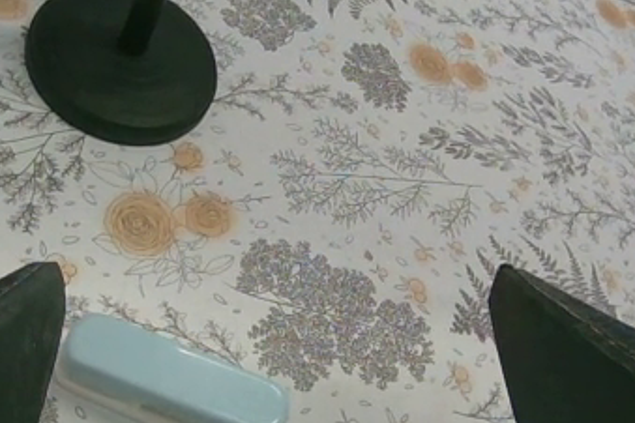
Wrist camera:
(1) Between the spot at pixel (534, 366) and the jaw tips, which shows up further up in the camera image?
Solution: The jaw tips.
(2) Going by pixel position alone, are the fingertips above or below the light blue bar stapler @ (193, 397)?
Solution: Above.
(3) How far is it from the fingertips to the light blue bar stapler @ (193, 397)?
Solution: Approximately 18.9 cm.
